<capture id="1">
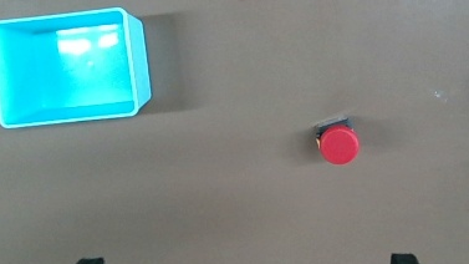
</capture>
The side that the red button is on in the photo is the right.
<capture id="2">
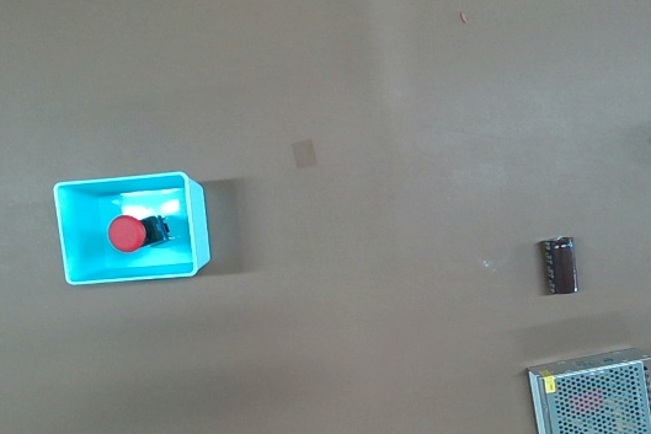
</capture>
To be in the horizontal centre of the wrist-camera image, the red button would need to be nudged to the right.
